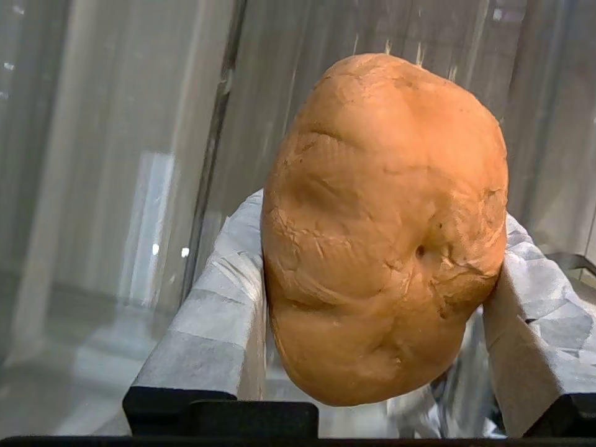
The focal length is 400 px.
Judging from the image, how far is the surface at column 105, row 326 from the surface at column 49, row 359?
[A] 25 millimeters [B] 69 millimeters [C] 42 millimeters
[C] 42 millimeters
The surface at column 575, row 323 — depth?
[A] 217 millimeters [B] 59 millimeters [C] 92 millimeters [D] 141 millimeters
[C] 92 millimeters
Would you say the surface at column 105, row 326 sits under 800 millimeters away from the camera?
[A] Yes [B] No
[A] Yes
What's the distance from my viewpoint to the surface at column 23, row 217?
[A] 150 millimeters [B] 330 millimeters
[B] 330 millimeters
